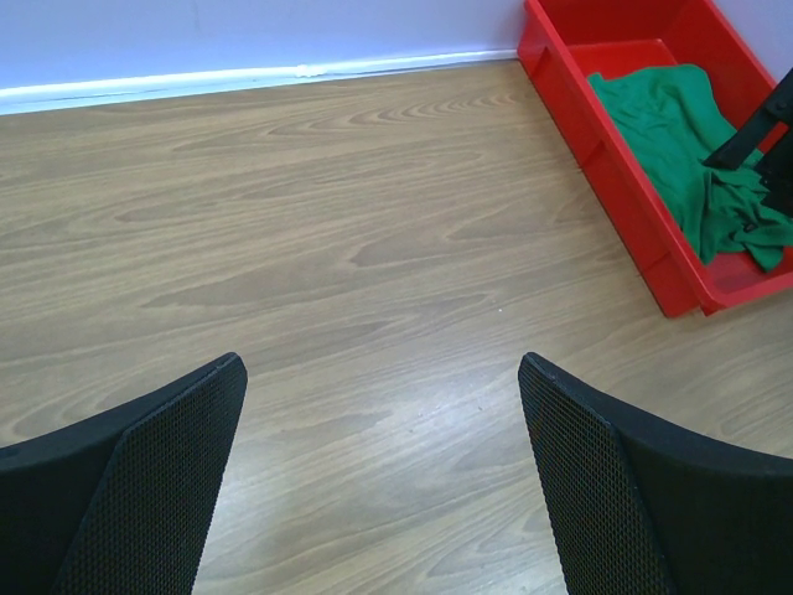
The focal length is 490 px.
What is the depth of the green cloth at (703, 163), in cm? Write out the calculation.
Physical size ≈ 31.0 cm
Edges: (645, 70), (769, 269)
Size in the image = √((769 − 645)² + (269 − 70)²) = 234 px
Distance from the camera = focal length × physical size / size in the image = 490 × 31.0 / 234 = 64.9 cm
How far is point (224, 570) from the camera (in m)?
0.353
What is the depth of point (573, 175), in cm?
58.3
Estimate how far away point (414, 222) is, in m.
0.510
